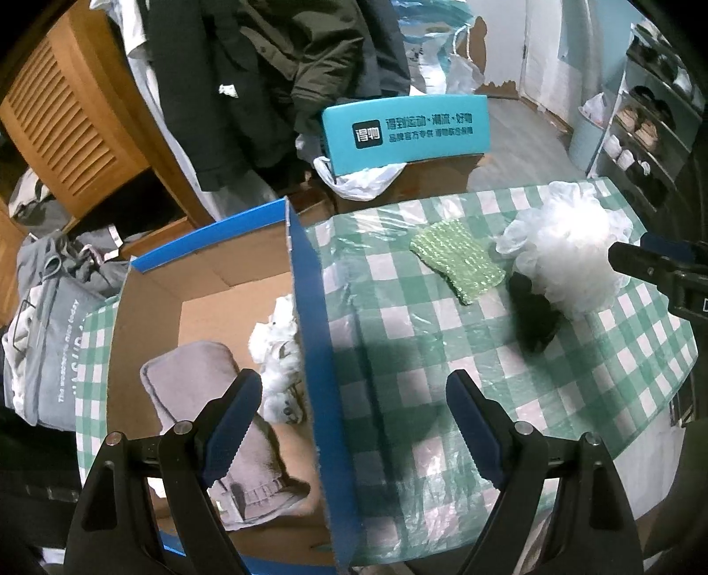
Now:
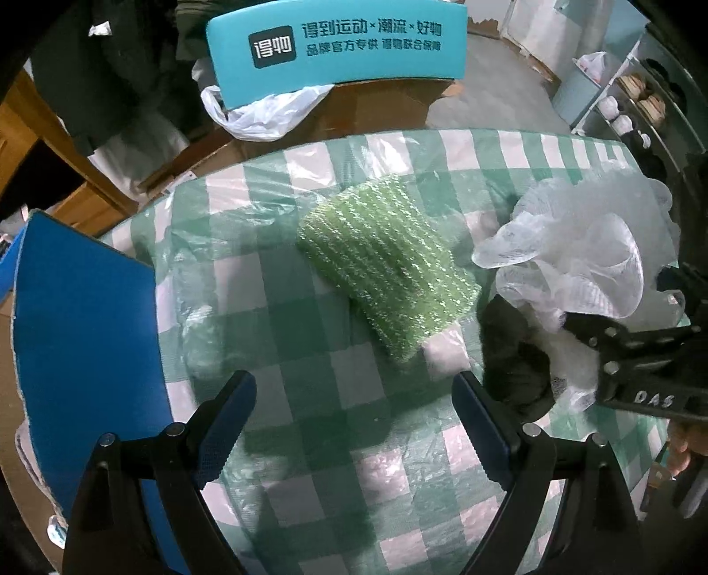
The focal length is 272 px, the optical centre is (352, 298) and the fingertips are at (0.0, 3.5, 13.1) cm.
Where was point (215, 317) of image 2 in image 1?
[370, 281]
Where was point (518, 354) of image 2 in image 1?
[530, 299]
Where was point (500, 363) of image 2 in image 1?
[520, 305]
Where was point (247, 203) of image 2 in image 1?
[380, 228]
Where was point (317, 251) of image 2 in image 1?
[422, 252]
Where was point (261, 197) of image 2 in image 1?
[388, 226]
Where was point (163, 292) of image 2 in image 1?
[330, 271]
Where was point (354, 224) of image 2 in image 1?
[440, 240]
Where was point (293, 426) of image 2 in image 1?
[414, 338]
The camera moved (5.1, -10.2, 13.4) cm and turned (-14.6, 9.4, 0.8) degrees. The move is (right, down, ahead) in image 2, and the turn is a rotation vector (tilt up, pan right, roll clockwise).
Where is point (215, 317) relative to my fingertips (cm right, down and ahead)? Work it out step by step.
In image 1: (370, 281)
Lens distortion: too large to triangulate
Depth by eye ≈ 14.5 cm
Right of the camera ≈ -8.1 cm
Down from the camera ≈ 1.2 cm
Offset = (right, down, depth) − fingertips = (-8.1, 1.2, 14.5) − (0.0, 3.5, 13.1) = (-8.1, -2.3, 1.4) cm
Between the fingers? no
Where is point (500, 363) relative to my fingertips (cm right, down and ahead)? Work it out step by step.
In image 1: (520, 305)
Lens distortion: noticeable, but triangulation still works here
Without the rotation = (520, 305) rotated by (14.6, -9.4, -0.8) degrees = (466, 235)
Disparity in y = 235 − 363 = -128 px
Pixels from centre = 235 − 298 = -63 px
Depth = (focal length × move down − pixels from centre × move ahead) ÷ disparity = (272 × (-10.2) − (-63) × 13.4) ÷ (-128) = (-2774.4 − (-844.2)) ÷ (-128) = -1930.2 ÷ (-128) = 15.1 cm
Right of the camera ≈ 9.4 cm
Down from the camera ≈ 4.1 cm
Offset = (right, down, depth) − fingertips = (9.4, 4.1, 15.1) − (0.0, 3.5, 13.1) = (9.4, 0.6, 2.0) cm
Between the fingers? no
